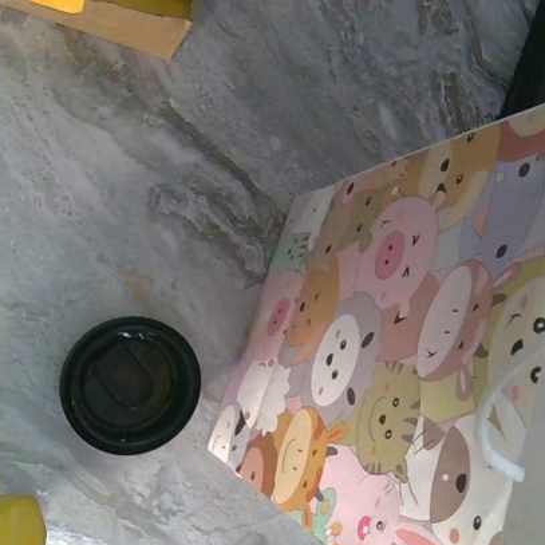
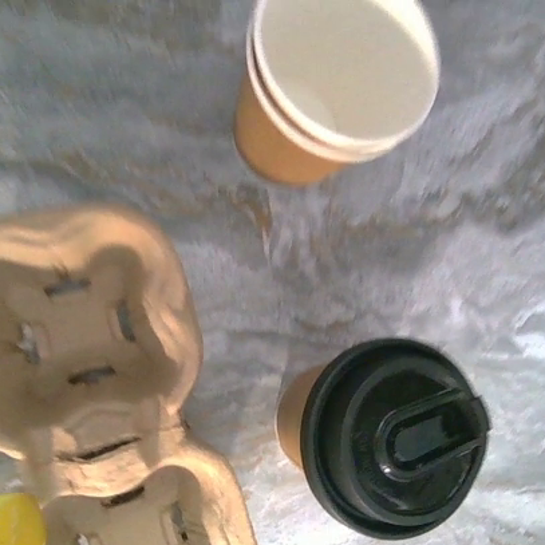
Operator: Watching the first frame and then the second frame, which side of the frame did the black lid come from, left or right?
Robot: left
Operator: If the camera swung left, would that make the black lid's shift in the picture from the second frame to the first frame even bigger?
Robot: no
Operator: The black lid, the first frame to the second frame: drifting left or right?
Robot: right
